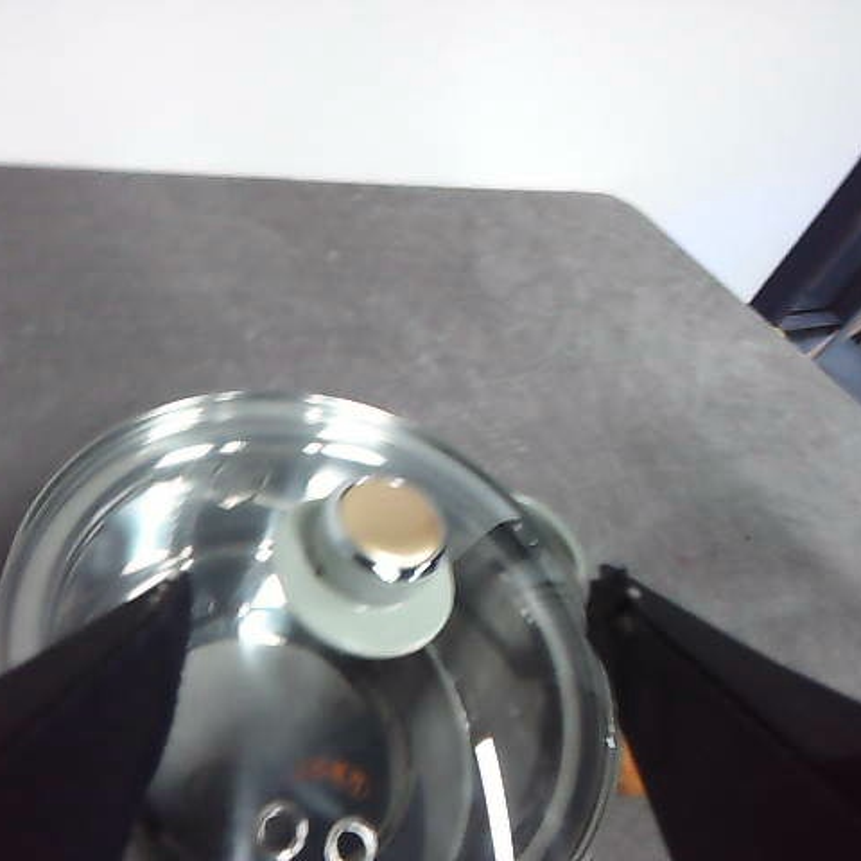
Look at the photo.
In the pointing direction, the distance still to close between the jaws and the lid is 22.7 cm.
In end-effector coordinates, the vertical delta from the gripper's pointing axis to the lid is 19.6 cm down.
